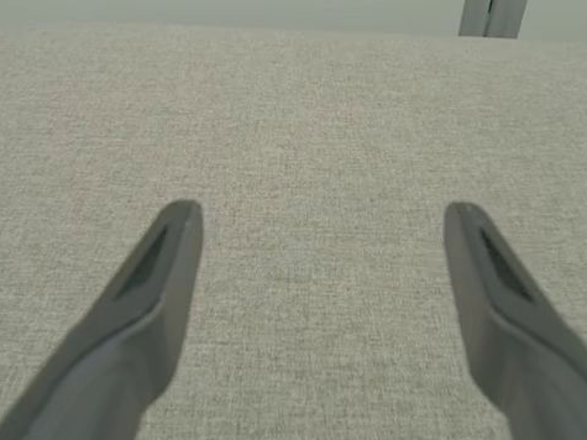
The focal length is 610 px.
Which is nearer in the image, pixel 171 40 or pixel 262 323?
pixel 262 323

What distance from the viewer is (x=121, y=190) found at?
0.270 meters

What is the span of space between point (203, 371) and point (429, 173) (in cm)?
14.3

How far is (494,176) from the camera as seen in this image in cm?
28.1

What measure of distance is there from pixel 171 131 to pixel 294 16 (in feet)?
1.455

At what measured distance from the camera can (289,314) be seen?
0.220 meters

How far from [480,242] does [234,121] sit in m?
0.235

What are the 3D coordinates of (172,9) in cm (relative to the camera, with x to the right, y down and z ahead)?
(-14.0, -24.7, 69.3)

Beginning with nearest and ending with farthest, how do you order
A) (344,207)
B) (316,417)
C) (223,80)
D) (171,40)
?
(316,417)
(344,207)
(223,80)
(171,40)

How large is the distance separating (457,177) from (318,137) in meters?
0.072

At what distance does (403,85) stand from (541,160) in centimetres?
9.7

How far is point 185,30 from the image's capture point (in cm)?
43.0

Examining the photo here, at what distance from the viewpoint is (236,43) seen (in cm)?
40.3

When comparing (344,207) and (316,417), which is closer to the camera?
(316,417)

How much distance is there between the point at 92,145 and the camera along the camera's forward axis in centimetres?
29.7

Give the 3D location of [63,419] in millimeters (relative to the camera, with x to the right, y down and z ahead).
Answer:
(-25, 22, 68)

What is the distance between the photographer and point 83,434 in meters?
0.068

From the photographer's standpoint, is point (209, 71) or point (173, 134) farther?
point (209, 71)

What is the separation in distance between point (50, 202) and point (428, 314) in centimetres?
16.6

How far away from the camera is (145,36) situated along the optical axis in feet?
1.358

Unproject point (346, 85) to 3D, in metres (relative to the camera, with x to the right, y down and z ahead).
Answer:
(0.032, -0.079, 0.350)

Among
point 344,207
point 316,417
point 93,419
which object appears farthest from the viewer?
point 344,207

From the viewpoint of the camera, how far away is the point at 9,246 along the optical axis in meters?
0.244
